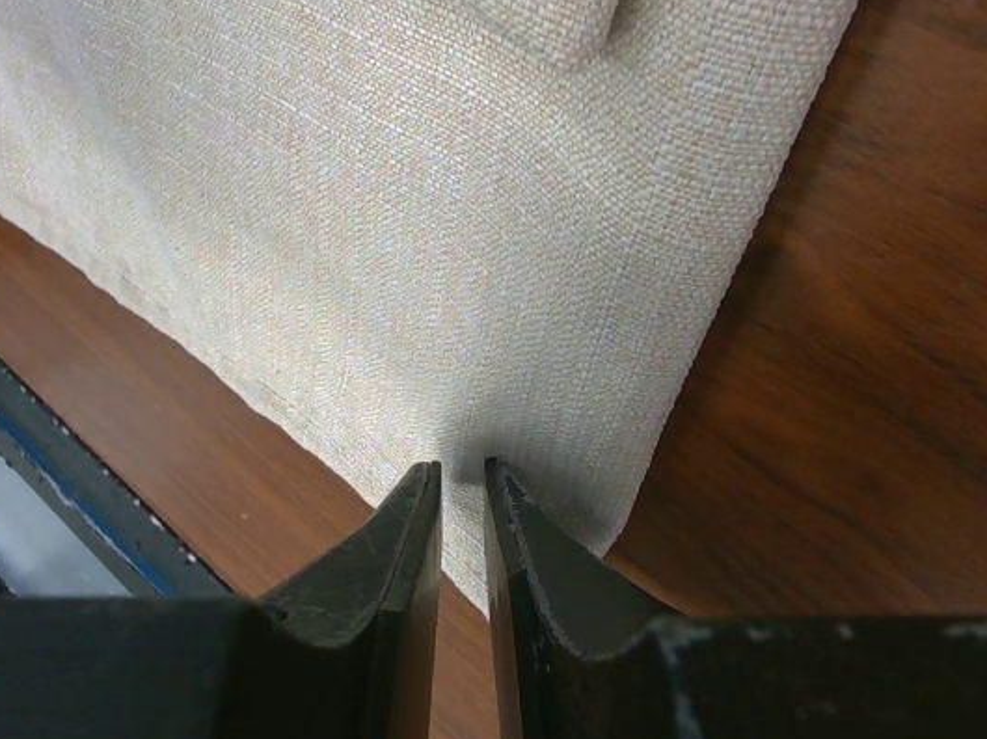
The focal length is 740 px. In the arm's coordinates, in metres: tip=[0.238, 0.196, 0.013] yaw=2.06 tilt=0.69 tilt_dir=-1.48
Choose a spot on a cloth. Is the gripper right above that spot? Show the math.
Cloth: at (455, 248)
Going straight down, the gripper lands at: (471, 468)
Error right in the picture ≈ -0.002 m
Error up in the picture ≈ 0.049 m
Picture right, in the arm's axes = (cos(yaw), sin(yaw)) = (cos(2.06), sin(2.06)) = (-0.470, 0.883)
Picture up, in the arm's axes = (-sin(yaw), cos(yaw)) = (-0.883, -0.470)
Move = error right * picture right + error up * picture up = -0.002 * (-0.470, 0.883) + 0.049 * (-0.883, -0.470) = (-0.042, -0.025) m
Target = tip + move = (0.238, 0.196) + (-0.042, -0.025) = (0.196, 0.171) m
Distance to move = sqrt((-0.042)^2 + (-0.025)^2) = 0.049 m
Lined up (within 0.02 m)? 0.049 >= 0.02, so no
